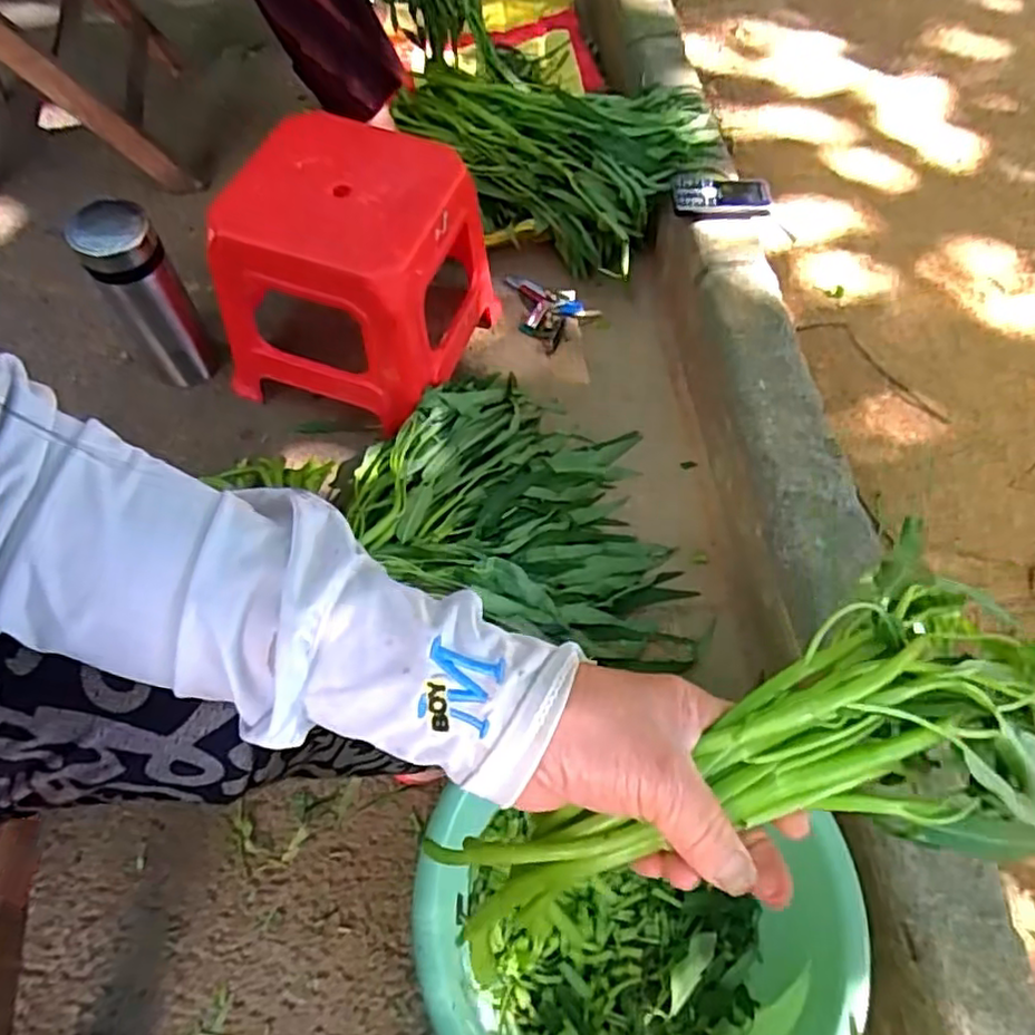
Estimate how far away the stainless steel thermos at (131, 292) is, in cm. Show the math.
Edge pixels: (89, 203), (208, 380)
Actual size parallel to the image plane ≈ 25.2 cm
Size in the image = √((208 − 89)² + (380 − 203)²) = 213 px
Focal length ≈ 710 px
Distance from the camera = focal length × actual size ÷ size in the image = 710 × 25.2 ÷ 213 = 84.0 cm
